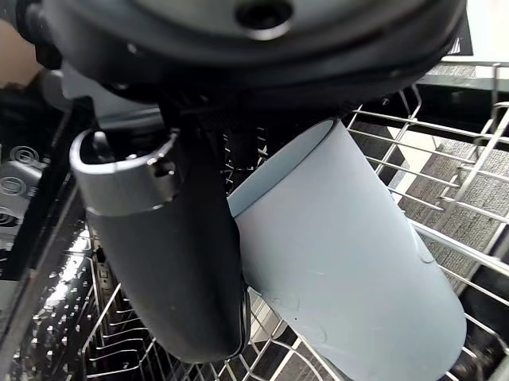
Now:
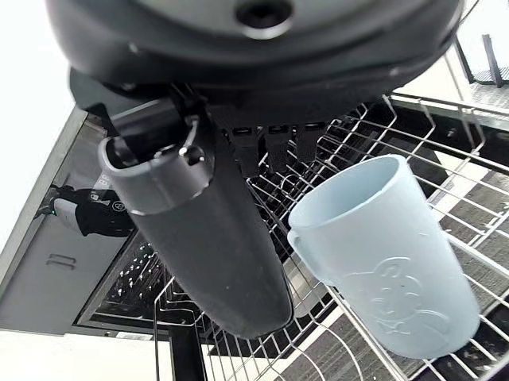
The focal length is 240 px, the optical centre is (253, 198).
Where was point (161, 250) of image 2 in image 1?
on the gripper
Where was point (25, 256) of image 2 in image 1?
out of view
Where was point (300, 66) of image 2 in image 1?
on the gripper
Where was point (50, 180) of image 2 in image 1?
out of view
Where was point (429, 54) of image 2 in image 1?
on the gripper
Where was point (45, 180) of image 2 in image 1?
out of view
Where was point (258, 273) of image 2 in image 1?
on the gripper
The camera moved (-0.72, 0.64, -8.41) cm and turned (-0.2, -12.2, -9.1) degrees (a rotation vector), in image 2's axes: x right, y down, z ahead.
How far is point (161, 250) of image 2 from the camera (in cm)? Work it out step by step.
In image 1: it moves with the camera, so can't triangulate
Depth by eye: about 6.6 cm
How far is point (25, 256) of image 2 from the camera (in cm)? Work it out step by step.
In image 1: out of view, so can't triangulate
Depth by eye: about 24.7 cm
